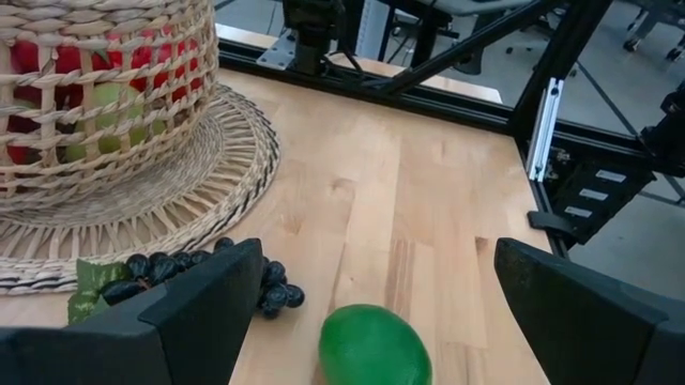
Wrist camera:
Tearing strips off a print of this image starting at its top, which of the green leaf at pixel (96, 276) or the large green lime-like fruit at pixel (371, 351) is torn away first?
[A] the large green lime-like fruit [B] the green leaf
B
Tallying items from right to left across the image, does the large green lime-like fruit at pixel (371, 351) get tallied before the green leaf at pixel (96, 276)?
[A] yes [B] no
A
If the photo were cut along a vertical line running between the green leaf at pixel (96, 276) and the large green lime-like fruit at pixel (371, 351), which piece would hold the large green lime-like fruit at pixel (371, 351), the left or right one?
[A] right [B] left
A
